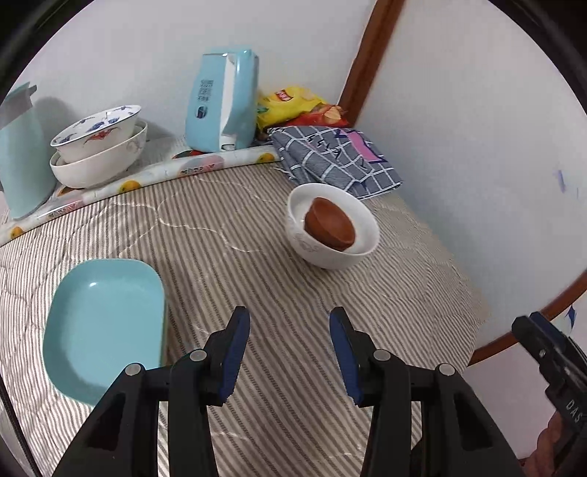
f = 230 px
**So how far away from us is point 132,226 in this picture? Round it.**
25 centimetres

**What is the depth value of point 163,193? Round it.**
30 centimetres

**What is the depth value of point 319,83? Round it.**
55 centimetres

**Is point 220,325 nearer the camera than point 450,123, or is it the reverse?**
point 220,325

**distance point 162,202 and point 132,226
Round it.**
6 centimetres

